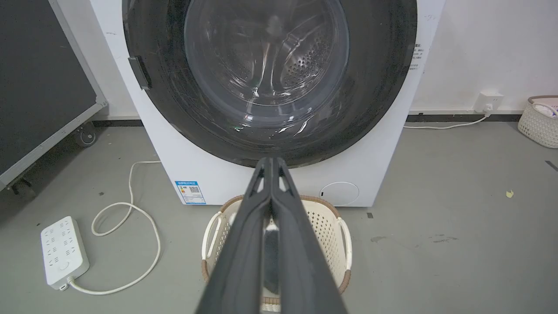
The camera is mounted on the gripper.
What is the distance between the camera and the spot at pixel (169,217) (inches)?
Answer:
27.6in
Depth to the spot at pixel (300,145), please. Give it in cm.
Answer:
46.6cm
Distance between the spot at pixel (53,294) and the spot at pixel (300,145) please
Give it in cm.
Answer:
76.5cm
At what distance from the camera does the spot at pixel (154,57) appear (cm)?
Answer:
39.1cm
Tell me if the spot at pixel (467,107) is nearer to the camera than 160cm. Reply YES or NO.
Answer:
YES
